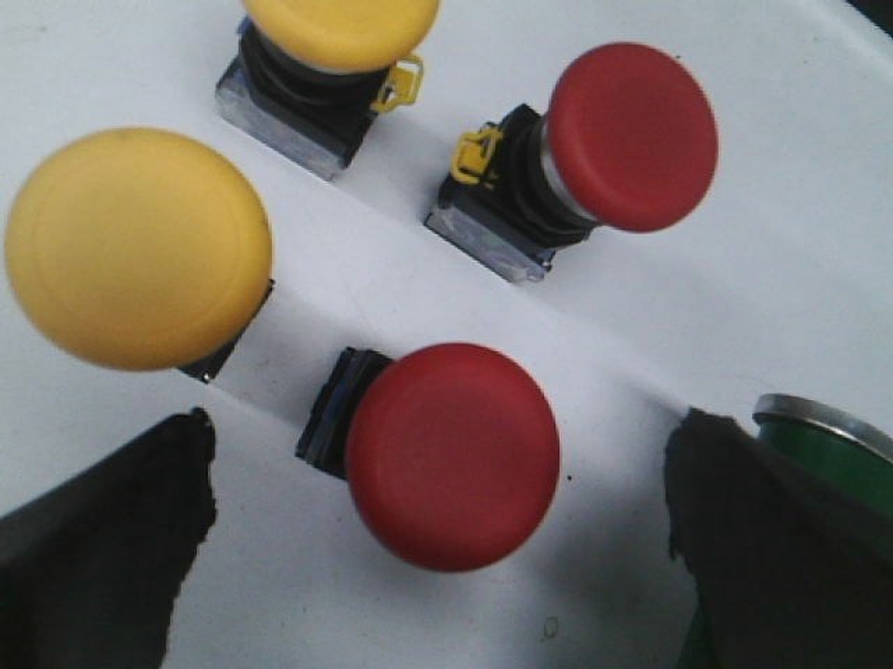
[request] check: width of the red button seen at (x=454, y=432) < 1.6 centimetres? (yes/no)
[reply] no
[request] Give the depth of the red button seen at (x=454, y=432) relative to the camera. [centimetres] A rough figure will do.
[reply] 12 centimetres
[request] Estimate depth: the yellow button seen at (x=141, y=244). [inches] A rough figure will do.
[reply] 4 inches
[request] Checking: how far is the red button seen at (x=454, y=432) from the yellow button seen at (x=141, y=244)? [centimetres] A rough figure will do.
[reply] 6 centimetres
